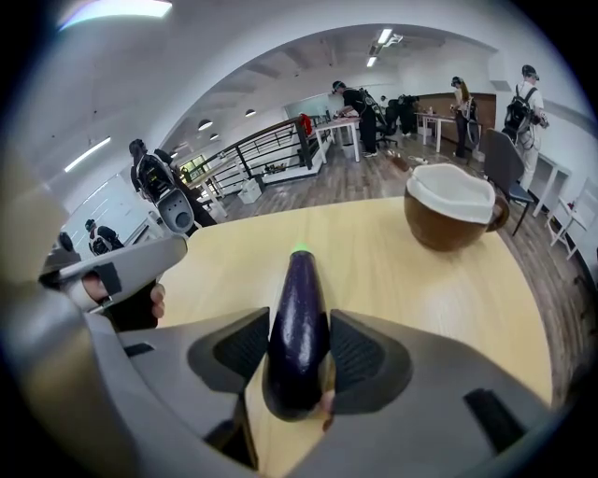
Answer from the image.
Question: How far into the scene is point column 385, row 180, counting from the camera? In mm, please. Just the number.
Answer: 1659

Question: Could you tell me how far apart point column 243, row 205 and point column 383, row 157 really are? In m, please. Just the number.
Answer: 2.86

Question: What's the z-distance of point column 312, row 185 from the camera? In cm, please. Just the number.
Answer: 211

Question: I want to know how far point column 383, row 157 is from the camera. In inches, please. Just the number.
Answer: 91

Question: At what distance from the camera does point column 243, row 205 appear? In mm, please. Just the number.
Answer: 2425

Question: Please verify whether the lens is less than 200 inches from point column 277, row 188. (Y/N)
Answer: Y

